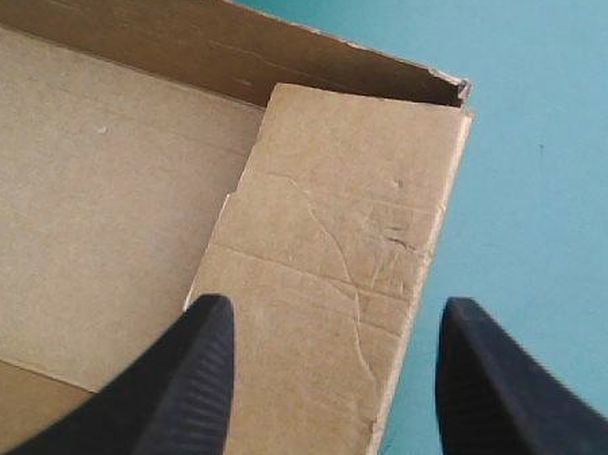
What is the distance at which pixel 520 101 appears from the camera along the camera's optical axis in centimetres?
38.3

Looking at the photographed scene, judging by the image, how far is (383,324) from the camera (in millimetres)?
243

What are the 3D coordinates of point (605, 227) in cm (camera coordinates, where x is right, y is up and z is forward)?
(16.8, 0.0, 37.0)

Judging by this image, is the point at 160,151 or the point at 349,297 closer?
the point at 349,297

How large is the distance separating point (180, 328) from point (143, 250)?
10.19 inches

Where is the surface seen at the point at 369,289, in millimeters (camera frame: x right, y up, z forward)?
(24, -23, 248)

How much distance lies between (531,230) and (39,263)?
26.4 cm

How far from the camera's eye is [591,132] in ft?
1.242

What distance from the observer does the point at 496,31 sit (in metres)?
0.391

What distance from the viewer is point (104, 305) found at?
13.77 inches

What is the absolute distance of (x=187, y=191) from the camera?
14.23 inches

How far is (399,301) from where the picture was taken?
0.799 feet

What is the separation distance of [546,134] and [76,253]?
26.8 centimetres

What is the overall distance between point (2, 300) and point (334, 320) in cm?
19.4

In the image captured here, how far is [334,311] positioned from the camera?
24.9cm

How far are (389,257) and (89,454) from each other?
18.4 cm

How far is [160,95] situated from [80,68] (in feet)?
0.159

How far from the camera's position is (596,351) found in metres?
0.360

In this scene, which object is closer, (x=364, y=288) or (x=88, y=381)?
(x=364, y=288)

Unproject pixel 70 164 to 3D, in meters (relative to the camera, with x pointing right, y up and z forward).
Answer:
(-0.126, 0.035, 0.366)

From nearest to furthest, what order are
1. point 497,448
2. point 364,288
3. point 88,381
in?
point 497,448, point 364,288, point 88,381

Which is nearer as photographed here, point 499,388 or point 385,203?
point 499,388

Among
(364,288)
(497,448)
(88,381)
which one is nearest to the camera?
(497,448)
